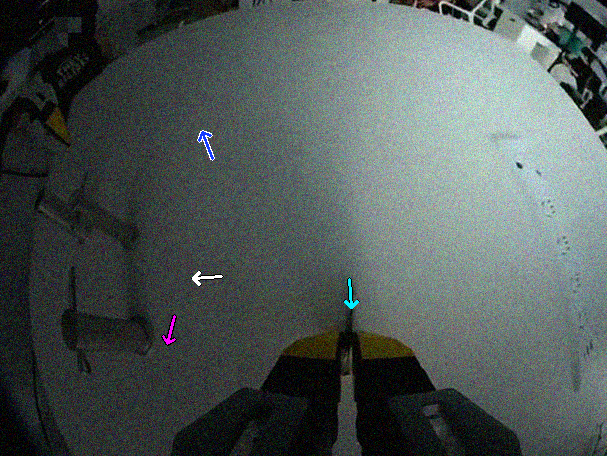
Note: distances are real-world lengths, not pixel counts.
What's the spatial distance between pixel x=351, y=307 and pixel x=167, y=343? roughly 115 millimetres
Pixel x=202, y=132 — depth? roughly 179 millimetres
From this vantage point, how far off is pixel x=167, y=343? roughly 120 millimetres
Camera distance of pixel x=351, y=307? roughly 123 millimetres
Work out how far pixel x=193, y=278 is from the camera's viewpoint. roughly 135 millimetres
